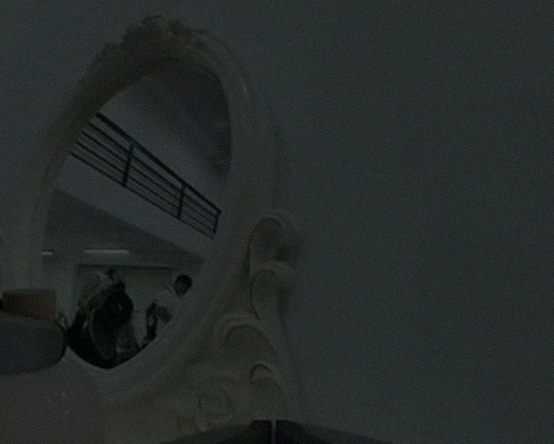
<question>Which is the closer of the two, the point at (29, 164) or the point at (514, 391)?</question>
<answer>the point at (514, 391)</answer>
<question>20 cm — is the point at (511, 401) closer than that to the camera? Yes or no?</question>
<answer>no</answer>
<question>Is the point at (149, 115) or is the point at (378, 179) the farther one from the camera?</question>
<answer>the point at (149, 115)</answer>
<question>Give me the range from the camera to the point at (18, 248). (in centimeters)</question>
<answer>approx. 53.2 cm</answer>
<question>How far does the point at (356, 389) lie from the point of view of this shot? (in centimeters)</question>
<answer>approx. 33.5 cm</answer>
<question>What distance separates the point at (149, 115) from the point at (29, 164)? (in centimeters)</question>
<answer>approx. 29.5 cm</answer>
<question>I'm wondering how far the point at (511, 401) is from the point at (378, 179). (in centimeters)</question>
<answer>approx. 30.8 cm</answer>
